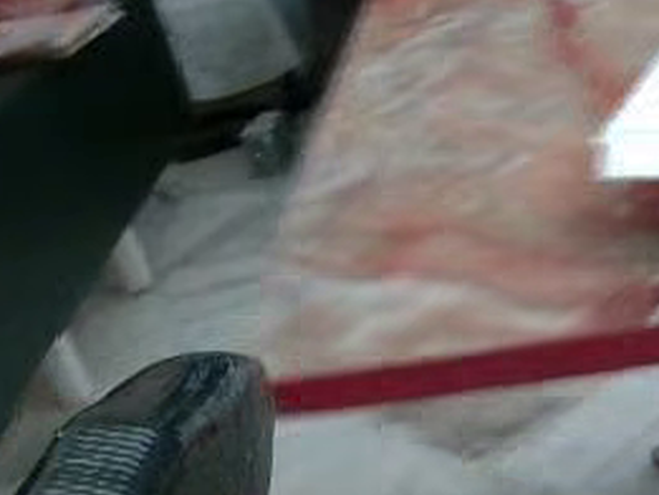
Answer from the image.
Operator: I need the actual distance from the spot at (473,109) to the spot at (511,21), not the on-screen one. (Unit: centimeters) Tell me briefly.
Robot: Best guess: 15.6 centimetres.
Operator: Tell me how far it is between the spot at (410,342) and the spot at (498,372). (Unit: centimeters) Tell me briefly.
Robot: Looks like 3.4 centimetres.
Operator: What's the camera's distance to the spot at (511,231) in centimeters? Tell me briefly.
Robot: It's roughly 41.3 centimetres from the lens.
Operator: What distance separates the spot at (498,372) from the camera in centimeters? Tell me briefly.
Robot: Roughly 34.6 centimetres from the viewpoint.
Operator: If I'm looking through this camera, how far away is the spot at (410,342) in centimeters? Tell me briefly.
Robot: Estimated at 36.2 centimetres.
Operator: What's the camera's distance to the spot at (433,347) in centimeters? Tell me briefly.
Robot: Close to 35.5 centimetres.
